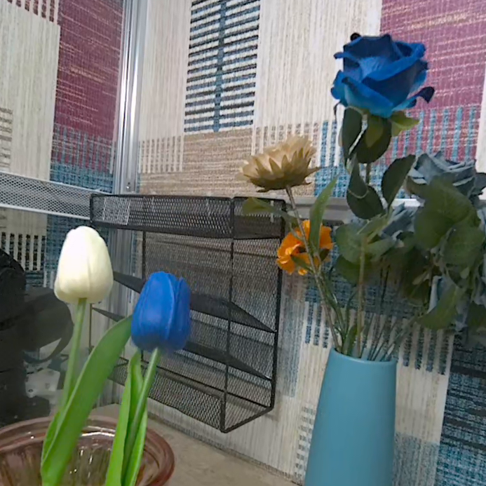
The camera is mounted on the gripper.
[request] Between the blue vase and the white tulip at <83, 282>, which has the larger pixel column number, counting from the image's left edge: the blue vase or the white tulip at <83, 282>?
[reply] the blue vase
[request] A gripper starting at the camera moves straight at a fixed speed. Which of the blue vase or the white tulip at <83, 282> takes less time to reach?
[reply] the white tulip
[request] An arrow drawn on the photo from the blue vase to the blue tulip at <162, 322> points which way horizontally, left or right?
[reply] left
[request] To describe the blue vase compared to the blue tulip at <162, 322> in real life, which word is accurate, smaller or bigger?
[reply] bigger
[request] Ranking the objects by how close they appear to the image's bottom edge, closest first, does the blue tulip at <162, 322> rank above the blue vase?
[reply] no
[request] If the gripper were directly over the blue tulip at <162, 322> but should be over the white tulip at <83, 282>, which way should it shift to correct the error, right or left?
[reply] left
